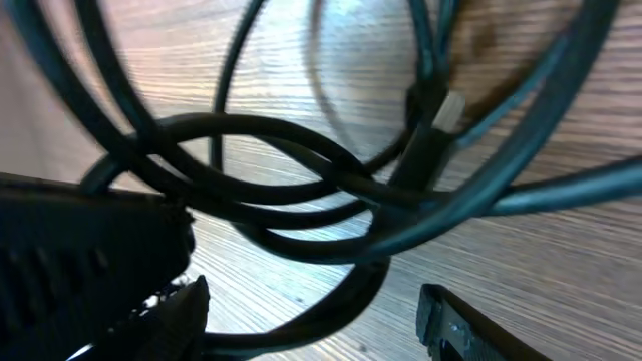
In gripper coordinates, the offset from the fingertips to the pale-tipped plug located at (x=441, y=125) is 4.1cm right, 4.3cm up and 3.4cm forward.
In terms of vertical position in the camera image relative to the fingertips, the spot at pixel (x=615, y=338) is further down.
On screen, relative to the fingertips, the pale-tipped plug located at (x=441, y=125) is higher.
